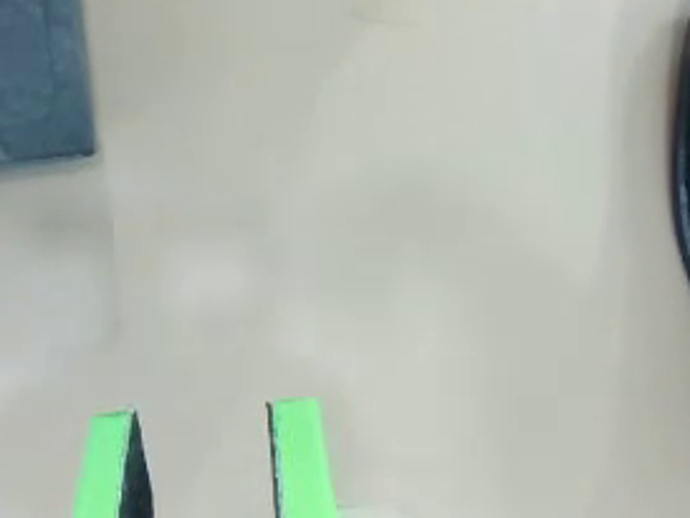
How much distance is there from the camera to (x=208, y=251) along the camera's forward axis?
339 millimetres

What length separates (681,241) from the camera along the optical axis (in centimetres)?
38.9

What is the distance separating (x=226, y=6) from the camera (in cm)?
34.7

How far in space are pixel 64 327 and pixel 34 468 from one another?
0.054m

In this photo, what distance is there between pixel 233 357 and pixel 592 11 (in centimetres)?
21.5

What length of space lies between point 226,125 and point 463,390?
0.139 meters

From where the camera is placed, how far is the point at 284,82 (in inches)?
13.80

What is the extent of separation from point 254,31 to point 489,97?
10.0cm

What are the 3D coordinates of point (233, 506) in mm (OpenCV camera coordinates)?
(-40, 93, 335)

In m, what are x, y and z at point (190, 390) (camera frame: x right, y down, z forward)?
(-0.056, 0.049, 0.334)

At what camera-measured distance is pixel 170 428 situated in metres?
0.331

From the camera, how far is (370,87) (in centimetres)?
35.9

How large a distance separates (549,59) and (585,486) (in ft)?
0.588

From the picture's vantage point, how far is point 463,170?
367 mm

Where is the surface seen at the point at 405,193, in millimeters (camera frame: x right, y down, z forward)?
(24, -25, 360)

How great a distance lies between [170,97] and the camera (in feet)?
1.113

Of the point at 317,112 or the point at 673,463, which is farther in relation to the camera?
the point at 673,463

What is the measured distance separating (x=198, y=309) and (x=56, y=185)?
2.75 inches

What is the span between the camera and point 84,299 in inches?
12.84
